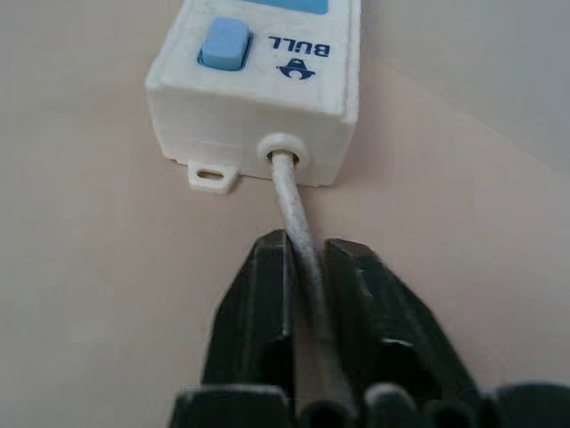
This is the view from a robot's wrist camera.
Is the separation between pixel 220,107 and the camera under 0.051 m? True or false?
false

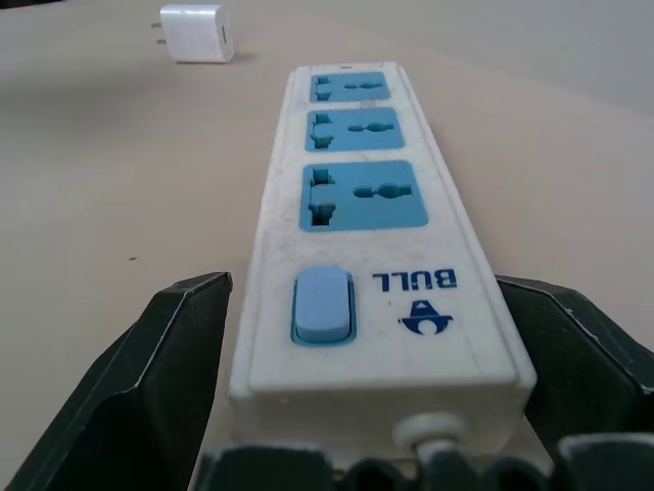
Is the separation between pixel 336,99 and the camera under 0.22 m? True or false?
true

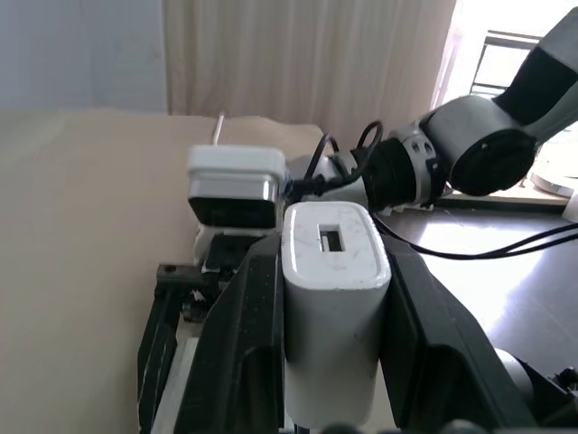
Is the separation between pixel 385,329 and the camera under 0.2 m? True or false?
true

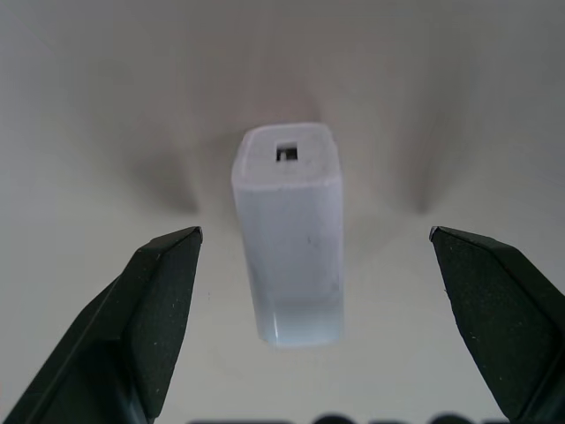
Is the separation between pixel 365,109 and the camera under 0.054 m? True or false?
false

